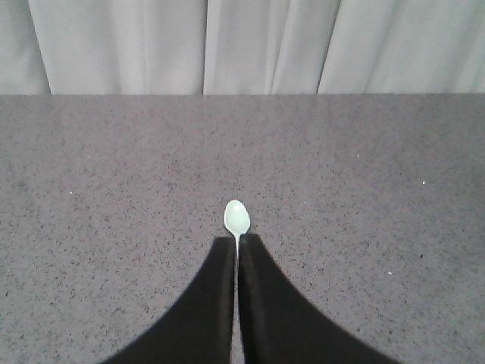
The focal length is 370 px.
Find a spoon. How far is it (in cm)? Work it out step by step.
Pixel: (236, 216)
Edge pixels: (228, 230), (249, 221)
Apparent size = √((249 − 228)² + (230 − 221)²) = 23 px
Real size ≈ 2.9 cm
Distance = focal length × real size / apparent size = 370 × 2.9 / 23 = 46.7 cm
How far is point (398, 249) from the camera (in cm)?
46.8
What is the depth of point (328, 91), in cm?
75.9
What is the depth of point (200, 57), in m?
0.69
